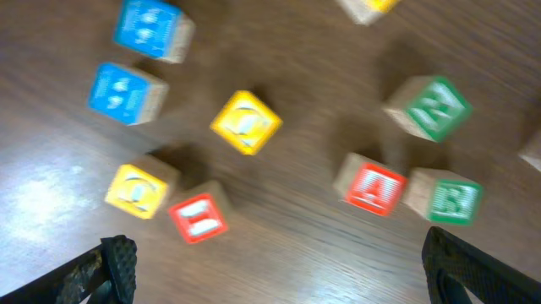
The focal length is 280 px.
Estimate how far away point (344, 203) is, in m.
0.22
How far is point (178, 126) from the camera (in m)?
0.20
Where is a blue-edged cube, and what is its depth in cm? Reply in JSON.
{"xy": [128, 93], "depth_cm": 16.9}
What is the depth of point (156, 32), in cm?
16.1
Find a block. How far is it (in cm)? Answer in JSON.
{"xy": [247, 122], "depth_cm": 17.2}
